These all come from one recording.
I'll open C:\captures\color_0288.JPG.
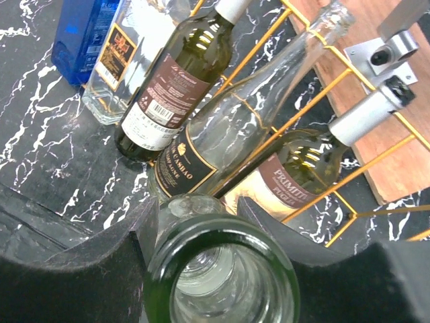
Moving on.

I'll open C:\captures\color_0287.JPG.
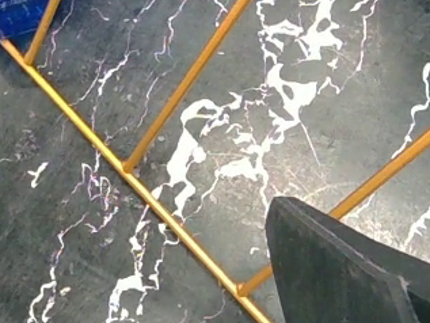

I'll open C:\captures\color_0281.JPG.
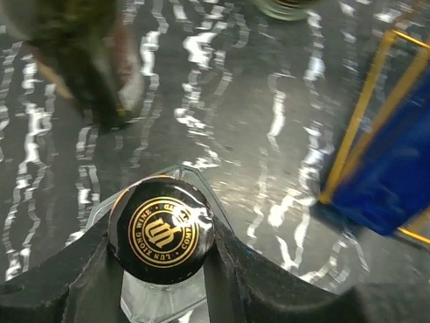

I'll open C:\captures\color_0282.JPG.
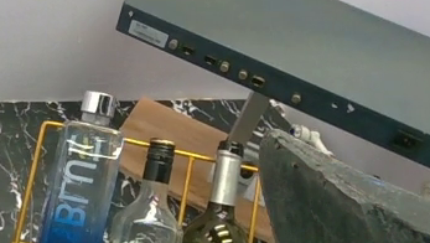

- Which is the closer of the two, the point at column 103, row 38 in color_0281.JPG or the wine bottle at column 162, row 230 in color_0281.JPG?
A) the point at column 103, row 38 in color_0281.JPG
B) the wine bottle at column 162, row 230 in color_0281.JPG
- B
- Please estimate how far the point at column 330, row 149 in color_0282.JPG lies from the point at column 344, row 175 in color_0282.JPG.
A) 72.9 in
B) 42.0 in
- B
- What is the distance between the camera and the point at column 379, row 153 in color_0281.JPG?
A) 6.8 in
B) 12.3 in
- B
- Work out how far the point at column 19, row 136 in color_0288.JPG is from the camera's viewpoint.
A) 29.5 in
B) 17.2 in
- B
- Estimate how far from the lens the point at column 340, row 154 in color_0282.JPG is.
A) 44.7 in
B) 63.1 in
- A
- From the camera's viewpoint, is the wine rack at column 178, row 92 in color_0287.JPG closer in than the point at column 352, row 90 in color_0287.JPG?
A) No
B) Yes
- B
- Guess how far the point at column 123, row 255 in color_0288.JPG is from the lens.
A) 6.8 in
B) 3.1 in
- B
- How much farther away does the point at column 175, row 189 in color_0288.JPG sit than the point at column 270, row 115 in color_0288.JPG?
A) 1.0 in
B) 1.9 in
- B
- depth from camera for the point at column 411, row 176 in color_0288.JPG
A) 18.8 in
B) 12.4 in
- A
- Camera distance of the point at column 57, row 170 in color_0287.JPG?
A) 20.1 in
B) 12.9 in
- B
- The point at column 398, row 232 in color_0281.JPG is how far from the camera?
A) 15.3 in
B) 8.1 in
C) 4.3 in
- A
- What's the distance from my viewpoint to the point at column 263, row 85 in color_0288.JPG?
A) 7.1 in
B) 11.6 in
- B
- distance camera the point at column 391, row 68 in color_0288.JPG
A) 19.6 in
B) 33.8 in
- A
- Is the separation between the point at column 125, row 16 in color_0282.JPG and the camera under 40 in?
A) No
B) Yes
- B
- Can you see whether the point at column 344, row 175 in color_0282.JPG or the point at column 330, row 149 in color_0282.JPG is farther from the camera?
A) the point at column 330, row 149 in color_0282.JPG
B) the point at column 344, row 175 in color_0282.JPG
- A
